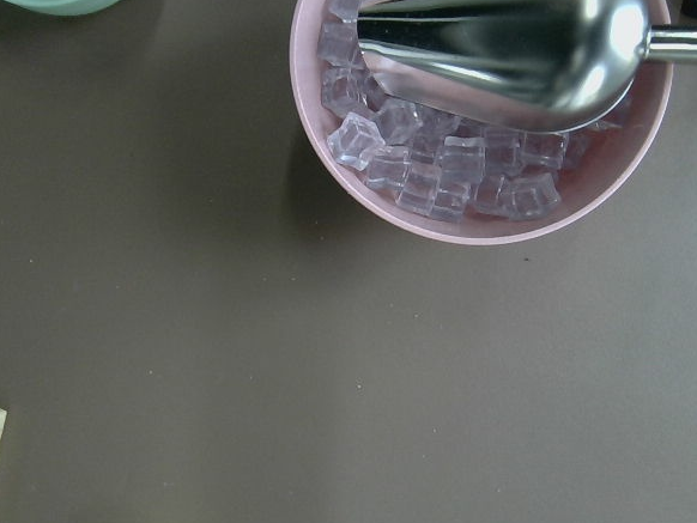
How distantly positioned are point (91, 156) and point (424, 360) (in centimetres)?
27.6

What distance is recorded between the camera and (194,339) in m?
0.39

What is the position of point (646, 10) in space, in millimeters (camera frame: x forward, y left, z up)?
(266, -146, 123)

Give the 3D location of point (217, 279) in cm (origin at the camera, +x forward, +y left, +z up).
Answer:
(39.1, 9.2, -1.3)

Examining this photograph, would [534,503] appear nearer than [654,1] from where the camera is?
No

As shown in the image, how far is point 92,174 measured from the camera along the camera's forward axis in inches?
15.59

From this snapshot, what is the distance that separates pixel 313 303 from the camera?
0.39m

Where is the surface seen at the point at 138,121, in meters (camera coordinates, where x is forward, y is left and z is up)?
(0.394, 0.149, 0.100)

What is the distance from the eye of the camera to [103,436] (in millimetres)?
396

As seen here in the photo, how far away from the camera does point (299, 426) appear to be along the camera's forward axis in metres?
0.39

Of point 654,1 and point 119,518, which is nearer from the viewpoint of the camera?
point 654,1

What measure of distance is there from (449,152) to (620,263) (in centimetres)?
15.2

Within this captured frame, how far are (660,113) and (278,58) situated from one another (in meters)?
0.25

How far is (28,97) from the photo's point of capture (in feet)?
1.31

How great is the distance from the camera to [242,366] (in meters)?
0.39

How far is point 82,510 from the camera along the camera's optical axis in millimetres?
396

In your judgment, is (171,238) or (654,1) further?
(171,238)

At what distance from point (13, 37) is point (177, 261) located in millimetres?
202

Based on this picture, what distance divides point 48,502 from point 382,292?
0.28m

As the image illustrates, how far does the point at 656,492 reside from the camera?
0.38 meters

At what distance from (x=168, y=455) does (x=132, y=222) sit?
0.546 ft
